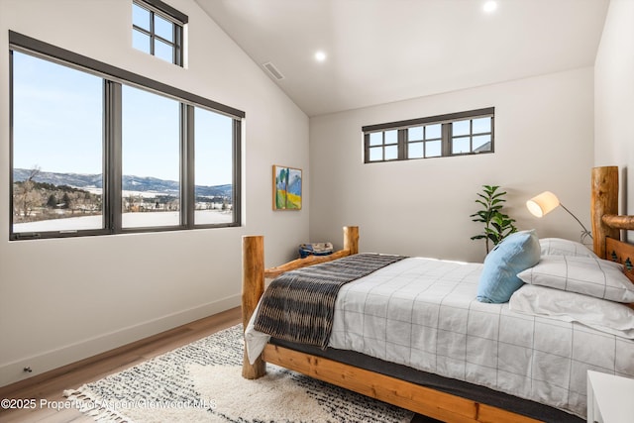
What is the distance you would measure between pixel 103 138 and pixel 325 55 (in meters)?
2.60

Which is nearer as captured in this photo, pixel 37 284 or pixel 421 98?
pixel 37 284

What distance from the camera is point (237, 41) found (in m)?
4.08

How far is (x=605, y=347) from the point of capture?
1335 millimetres

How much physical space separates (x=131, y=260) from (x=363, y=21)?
3273 millimetres

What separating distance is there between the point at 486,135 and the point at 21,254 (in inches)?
184

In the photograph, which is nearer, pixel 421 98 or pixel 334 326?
pixel 334 326

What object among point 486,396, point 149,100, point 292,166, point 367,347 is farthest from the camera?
point 292,166

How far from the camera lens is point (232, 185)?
4191 mm

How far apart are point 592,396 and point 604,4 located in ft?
10.9

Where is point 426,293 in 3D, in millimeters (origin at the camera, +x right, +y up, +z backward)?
(602, -453, -1866)

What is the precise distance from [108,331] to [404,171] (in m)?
3.77

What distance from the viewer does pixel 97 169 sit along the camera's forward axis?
9.37 ft

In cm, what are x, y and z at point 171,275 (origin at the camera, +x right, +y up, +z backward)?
(-143, -64, -335)

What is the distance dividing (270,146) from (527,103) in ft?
10.3

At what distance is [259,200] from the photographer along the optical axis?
443cm

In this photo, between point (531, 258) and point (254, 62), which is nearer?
point (531, 258)

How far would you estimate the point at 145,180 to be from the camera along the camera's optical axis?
3.24 meters

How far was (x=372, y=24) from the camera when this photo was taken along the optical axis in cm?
357

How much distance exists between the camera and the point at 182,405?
1998 millimetres

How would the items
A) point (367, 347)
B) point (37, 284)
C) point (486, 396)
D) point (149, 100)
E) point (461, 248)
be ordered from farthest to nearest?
point (461, 248) > point (149, 100) > point (37, 284) > point (367, 347) > point (486, 396)

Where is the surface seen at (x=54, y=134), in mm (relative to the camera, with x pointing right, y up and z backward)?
(-2013, 594, -2605)

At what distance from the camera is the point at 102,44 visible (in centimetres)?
278
